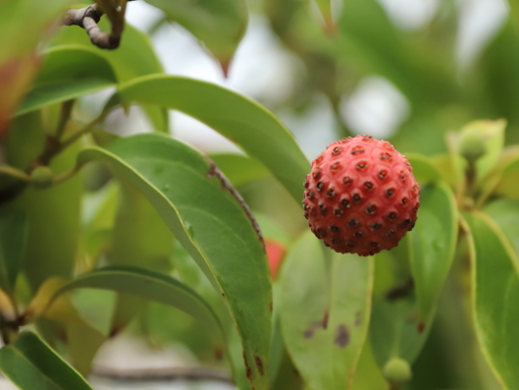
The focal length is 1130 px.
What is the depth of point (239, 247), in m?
0.205
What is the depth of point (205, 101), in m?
0.226
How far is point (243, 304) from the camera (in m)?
0.199
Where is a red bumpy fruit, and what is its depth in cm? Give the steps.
Location: (360, 195)
Edges: (360, 255), (361, 137)
Apparent size = sqrt((361 - 360)^2 + (255 - 137)^2) = 118 px
Actual size: about 2.3 cm
Distance = focal length * actual size / apparent size = 1130 * 2.3 / 118 = 22.0 cm
